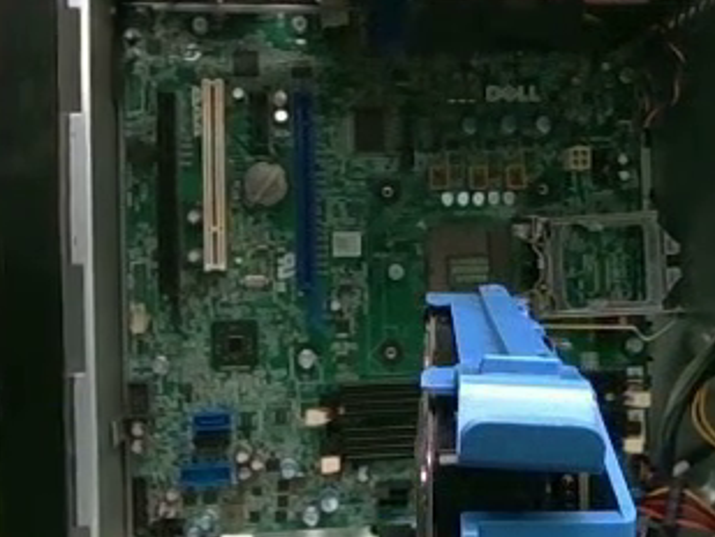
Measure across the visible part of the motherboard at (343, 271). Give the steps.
True size: about 24.8 cm
Endpoints: (127, 273), (668, 269)
Size in pixels = sqrt((668 - 127)^2 + (273 - 269)^2) = 541 px
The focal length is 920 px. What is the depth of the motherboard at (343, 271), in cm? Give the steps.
Distance = focal length * true size / size in pixels = 920 * 24.8 / 541 = 42.2 cm
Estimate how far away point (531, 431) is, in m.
0.107
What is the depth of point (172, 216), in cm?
41.3
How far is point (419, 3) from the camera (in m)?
0.308
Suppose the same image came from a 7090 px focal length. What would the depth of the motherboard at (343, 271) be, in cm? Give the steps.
Distance = focal length * true size / size in pixels = 7090 * 24.8 / 541 = 325.0 cm
